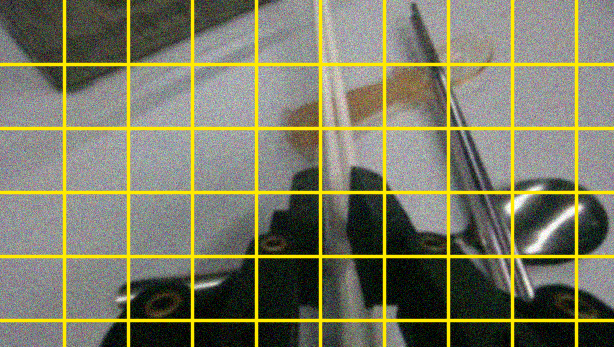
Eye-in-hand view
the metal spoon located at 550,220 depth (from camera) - 5.1 inches.
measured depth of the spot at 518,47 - 8.4 inches.
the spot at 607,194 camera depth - 6.2 inches.
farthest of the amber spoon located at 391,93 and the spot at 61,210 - The amber spoon located at 391,93.
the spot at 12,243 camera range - 4.5 inches.
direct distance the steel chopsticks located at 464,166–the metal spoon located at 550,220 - 1.6 inches.
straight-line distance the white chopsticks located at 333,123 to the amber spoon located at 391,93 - 2.1 inches.
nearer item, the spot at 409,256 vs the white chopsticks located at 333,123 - The spot at 409,256.
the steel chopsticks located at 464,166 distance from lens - 5.7 inches.
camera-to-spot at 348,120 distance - 5.3 inches.
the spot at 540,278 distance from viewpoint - 5.1 inches.
